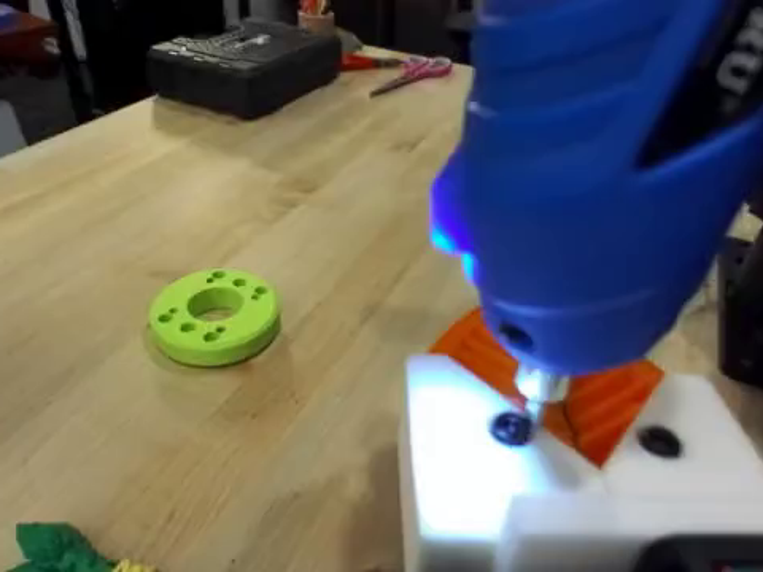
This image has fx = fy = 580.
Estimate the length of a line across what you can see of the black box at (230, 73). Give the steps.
Physical span ≈ 26.8 cm
Opposite edges: (157, 92), (341, 46)
Apparent span = √((341 − 157)² + (92 − 46)²) = 190 px
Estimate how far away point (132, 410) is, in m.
0.355
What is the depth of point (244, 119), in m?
0.722
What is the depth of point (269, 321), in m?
0.398
